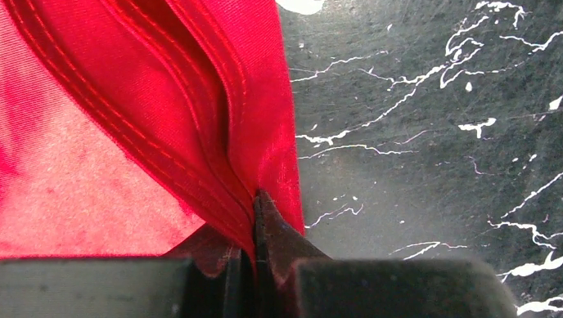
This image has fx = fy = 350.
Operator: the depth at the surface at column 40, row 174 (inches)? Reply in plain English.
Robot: The surface at column 40, row 174 has a depth from the camera of 5.2 inches.
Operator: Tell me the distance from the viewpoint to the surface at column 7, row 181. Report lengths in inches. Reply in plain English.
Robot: The camera sees the surface at column 7, row 181 at a depth of 5.2 inches.
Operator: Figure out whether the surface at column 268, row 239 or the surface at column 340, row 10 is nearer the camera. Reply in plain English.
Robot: Weighing the surface at column 340, row 10 against the surface at column 268, row 239 for camera distance, the nearer is the surface at column 268, row 239.
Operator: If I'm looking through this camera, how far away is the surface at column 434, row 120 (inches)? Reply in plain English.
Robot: The scene depth at the surface at column 434, row 120 is 6.0 inches.
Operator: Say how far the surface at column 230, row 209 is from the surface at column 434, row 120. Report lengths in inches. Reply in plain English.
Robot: In the real scene, the surface at column 230, row 209 and the surface at column 434, row 120 are separated by 3.8 inches, point to point.
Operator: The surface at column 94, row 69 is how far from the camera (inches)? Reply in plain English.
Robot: The surface at column 94, row 69 appears at a camera distance of 4.6 inches.
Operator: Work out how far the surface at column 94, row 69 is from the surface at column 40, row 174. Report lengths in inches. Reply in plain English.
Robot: A straight line from the surface at column 94, row 69 to the surface at column 40, row 174 would be 2.0 inches long.
